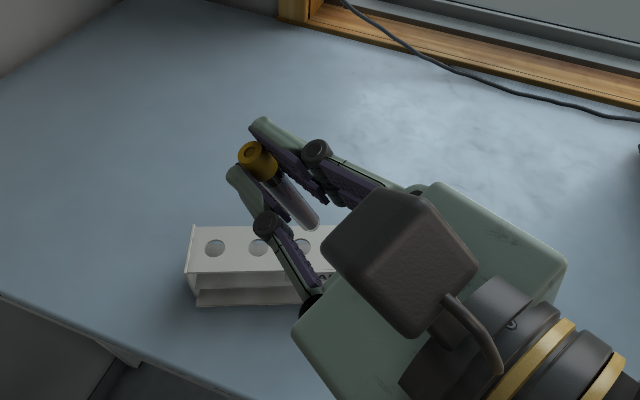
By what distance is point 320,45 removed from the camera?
26.55 inches

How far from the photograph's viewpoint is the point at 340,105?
574mm

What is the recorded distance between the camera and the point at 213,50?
2.105ft

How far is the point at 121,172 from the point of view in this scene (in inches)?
18.30

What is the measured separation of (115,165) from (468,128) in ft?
1.63

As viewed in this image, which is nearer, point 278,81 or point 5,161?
point 5,161

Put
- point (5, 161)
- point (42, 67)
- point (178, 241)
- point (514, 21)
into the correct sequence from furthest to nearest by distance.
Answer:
point (514, 21), point (42, 67), point (5, 161), point (178, 241)

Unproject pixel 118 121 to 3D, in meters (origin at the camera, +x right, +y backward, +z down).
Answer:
(-0.282, -0.520, -0.110)

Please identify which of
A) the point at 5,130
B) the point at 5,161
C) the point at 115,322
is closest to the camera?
the point at 115,322

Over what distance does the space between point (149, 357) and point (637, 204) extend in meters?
0.61

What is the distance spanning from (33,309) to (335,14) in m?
0.67

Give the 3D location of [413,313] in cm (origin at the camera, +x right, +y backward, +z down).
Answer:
(2.0, -7.7, 2.4)

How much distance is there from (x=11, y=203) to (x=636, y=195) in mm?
786

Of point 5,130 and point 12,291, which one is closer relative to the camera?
point 12,291

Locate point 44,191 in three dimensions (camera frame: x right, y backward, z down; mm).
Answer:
(-326, -440, -10)

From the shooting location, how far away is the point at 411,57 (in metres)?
0.67

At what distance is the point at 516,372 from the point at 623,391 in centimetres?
2.7

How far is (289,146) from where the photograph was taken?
0.629 feet

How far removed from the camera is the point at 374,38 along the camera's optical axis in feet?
2.23

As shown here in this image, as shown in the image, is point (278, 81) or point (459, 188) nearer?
point (459, 188)

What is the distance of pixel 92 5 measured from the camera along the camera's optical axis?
26.37 inches

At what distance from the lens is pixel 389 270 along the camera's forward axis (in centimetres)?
7.4

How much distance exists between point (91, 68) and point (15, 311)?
497 mm
